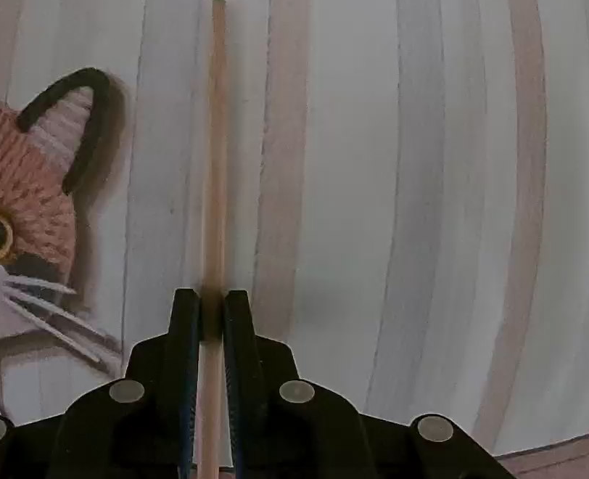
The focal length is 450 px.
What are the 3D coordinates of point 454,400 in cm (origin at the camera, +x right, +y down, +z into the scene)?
(6.2, 6.1, 15.4)

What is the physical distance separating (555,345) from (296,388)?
0.425 ft

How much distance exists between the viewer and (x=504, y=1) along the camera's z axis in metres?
0.14

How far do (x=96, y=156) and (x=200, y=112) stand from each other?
3.5 cm

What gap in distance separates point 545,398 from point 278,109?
0.16m

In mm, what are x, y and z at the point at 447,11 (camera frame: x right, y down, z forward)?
(56, -75, 133)

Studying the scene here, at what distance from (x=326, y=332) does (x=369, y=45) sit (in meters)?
0.09

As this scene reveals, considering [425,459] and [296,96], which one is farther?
[296,96]

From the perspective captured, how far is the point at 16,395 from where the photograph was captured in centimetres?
13.3

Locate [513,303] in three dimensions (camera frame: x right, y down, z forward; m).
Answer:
(0.082, 0.025, 0.152)

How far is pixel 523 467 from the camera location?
6.59 inches

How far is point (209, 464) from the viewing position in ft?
0.44

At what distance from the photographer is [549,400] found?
0.16m

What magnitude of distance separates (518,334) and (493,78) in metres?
0.09

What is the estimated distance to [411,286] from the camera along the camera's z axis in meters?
0.14

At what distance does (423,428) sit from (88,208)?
0.11 m

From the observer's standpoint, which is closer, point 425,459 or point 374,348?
point 425,459

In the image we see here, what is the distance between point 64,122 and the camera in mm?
123

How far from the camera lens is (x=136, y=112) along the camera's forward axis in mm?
125

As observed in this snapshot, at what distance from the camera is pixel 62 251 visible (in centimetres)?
12.8
